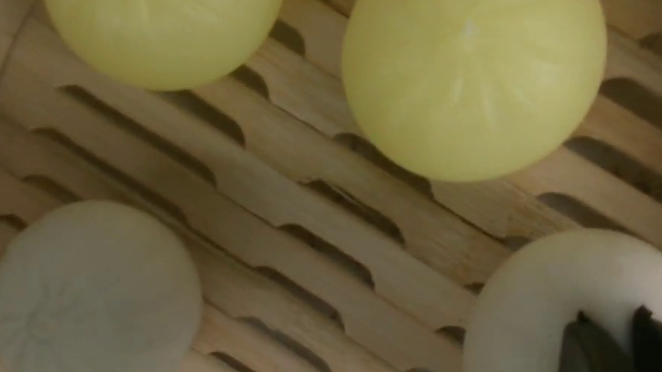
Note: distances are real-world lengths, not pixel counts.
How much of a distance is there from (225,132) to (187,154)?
1.3cm

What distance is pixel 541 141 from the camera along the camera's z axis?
0.455 ft

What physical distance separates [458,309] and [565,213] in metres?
0.04

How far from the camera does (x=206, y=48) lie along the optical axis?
156 millimetres

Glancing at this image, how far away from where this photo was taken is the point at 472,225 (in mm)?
170

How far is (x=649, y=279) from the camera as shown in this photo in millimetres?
126

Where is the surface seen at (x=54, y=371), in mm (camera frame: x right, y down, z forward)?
(-66, 45, 162)

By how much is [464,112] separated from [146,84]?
0.08m

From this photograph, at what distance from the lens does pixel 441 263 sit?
0.565ft

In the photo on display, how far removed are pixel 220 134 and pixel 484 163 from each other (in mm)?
76

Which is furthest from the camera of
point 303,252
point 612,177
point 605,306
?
point 303,252

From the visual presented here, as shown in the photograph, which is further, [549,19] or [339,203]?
[339,203]

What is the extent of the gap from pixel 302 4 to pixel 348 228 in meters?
0.06

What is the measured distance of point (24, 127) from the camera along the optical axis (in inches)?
7.70

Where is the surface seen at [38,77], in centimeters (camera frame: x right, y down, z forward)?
(-8.2, -3.0, 19.3)

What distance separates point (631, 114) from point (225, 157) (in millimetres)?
103

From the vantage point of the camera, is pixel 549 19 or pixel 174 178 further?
pixel 174 178

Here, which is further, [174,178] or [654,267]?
[174,178]

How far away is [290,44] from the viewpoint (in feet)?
0.58

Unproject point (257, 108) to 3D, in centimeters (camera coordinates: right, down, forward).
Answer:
(-2.0, -2.1, 18.1)

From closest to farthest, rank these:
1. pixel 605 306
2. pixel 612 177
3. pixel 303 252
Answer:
pixel 605 306 < pixel 612 177 < pixel 303 252

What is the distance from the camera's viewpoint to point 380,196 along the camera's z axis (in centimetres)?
17.5

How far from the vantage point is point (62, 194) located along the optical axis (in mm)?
196
